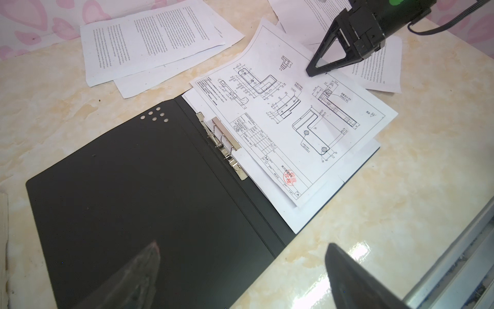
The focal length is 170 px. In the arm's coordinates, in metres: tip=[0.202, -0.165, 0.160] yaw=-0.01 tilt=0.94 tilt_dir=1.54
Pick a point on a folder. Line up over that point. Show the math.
Folder: at (134, 187)
Going straight down, the gripper lands at: (236, 252)
Error right in the image ≈ -0.152 m
Error up in the image ≈ 0.080 m
Image right, in the arm's axes = (cos(yaw), sin(yaw)) = (cos(-0.01), sin(-0.01)) = (1.000, -0.010)
Image up, in the arm's axes = (-sin(yaw), cos(yaw)) = (0.010, 1.000)
Move = error right × image right + error up × image up = -0.152 × (1.000, -0.010) + 0.080 × (0.010, 1.000) = (-0.151, 0.082) m
Goal = tip + move = (0.202, -0.165) + (-0.151, 0.082) = (0.051, -0.083) m
Length of the move = √((-0.151)² + 0.082²) = 0.172 m
Already lined up (within 0.02 m)? 0.172 ≥ 0.02, so no
